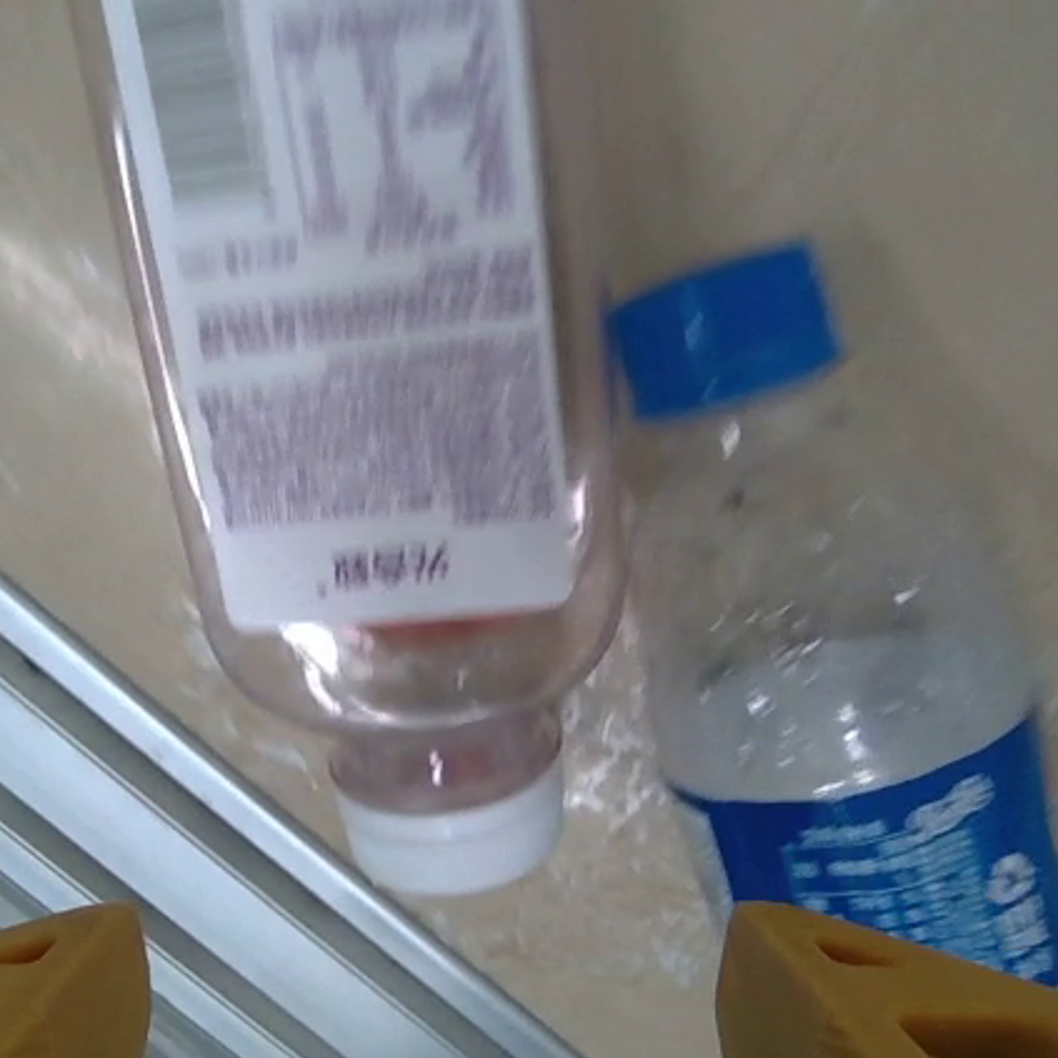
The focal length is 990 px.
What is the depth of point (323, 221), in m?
0.13
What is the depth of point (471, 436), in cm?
13.9
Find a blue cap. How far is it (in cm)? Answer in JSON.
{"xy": [736, 331], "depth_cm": 13.2}
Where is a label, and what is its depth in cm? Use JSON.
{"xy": [336, 151], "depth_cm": 12.8}
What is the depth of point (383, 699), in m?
0.15
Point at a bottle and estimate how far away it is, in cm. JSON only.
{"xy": [846, 706], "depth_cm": 13.3}
